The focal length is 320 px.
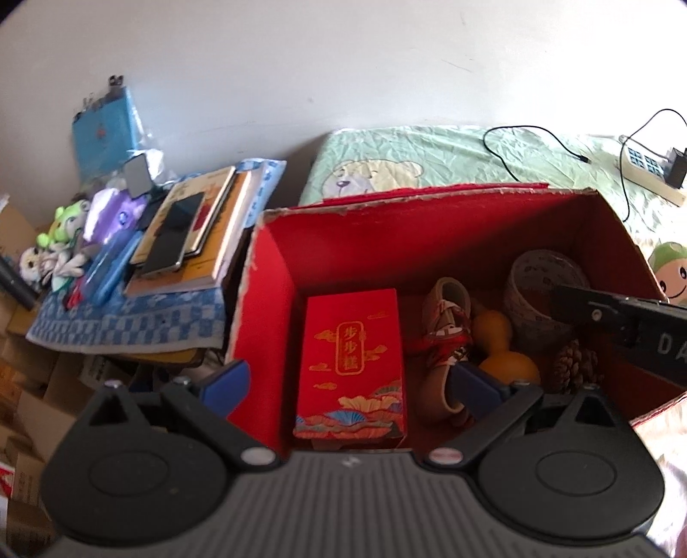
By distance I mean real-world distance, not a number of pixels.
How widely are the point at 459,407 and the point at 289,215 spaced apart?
18.9 centimetres

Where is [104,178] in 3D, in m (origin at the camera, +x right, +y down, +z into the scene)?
(-0.586, -0.250, 0.548)

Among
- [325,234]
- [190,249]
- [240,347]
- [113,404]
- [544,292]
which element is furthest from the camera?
[190,249]

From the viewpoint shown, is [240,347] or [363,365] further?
[363,365]

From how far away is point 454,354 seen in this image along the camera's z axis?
9.04 inches

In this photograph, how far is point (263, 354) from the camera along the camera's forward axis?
8.34 inches

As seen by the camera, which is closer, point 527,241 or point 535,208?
point 535,208

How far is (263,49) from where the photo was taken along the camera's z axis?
451 millimetres

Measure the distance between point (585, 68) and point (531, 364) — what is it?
0.59 meters

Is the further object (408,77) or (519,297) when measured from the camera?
(408,77)

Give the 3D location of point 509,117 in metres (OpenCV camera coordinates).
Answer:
(0.303, -0.328, 0.513)

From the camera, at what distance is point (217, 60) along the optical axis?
461mm

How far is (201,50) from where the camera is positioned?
0.44 m

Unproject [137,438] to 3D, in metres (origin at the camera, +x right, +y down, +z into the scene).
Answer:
(-0.050, 0.035, 0.055)

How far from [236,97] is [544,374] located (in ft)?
2.22

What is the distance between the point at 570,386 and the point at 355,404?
17.3cm

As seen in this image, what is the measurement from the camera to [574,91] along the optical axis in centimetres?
43.0

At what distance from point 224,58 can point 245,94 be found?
0.09 meters

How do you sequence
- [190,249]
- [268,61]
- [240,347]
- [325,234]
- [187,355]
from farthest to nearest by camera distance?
1. [268,61]
2. [190,249]
3. [187,355]
4. [325,234]
5. [240,347]

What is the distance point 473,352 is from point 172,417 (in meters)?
0.23

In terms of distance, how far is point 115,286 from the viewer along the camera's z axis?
0.42 metres

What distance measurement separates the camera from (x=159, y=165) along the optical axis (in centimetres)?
59.5

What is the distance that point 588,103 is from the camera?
0.44 metres
